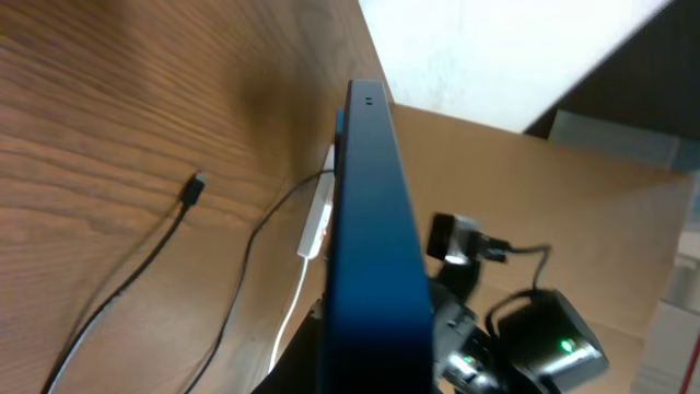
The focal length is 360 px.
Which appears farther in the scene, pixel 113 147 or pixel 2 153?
pixel 113 147

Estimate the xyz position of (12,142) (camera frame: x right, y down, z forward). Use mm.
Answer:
(-165, -27, 171)

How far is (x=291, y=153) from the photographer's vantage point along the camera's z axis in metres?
0.48

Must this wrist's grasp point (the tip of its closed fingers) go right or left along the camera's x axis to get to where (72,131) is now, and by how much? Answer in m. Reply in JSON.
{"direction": "left", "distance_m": 0.155}

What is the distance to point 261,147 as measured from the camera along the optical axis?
0.40 meters

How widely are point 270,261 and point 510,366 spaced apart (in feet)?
1.13

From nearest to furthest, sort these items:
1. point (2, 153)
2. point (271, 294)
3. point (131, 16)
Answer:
point (2, 153) → point (131, 16) → point (271, 294)

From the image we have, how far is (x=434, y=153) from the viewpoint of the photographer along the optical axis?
993 mm

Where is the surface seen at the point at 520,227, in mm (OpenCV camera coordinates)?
(436, 77, 925)

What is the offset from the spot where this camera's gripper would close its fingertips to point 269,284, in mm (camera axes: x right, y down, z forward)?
(-129, 101, 458)

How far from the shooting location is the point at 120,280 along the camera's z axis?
263 mm

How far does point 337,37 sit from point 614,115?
2.371 ft

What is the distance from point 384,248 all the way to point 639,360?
3.609 feet

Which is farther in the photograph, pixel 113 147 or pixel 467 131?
pixel 467 131

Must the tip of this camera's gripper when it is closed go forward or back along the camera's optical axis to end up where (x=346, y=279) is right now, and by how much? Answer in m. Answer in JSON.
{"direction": "back", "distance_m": 0.038}

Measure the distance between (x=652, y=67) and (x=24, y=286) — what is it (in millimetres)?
846

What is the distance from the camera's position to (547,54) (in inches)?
20.50

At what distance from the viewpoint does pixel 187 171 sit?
0.973 ft

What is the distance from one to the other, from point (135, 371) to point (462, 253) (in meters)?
0.31

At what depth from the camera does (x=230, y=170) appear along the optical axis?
1.167 feet

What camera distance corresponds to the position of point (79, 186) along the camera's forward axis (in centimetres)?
20.9

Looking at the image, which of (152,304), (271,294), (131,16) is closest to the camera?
(131,16)

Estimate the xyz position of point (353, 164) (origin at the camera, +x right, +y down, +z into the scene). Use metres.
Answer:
(0.000, -0.008, 0.086)

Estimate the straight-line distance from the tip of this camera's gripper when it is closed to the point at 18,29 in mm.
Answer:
198

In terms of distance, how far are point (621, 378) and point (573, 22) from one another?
861 millimetres

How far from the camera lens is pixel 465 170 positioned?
967 mm
